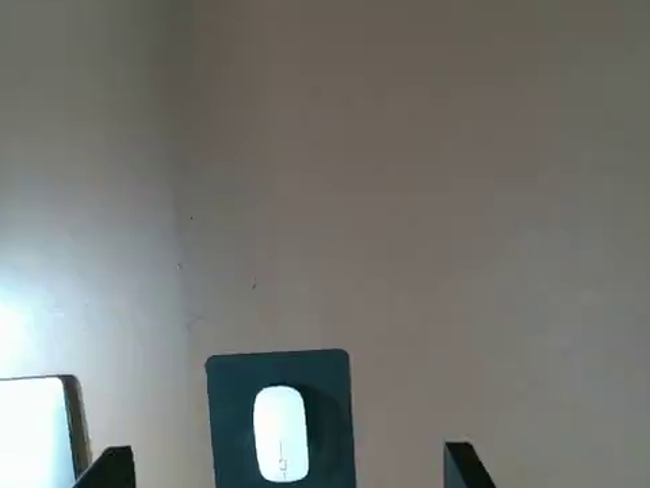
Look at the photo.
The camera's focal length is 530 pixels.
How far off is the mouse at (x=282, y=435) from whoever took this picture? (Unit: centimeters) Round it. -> About 58 centimeters.
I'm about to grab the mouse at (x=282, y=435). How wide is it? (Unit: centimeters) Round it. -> About 6 centimeters.
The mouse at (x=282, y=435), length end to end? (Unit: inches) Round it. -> About 4 inches.
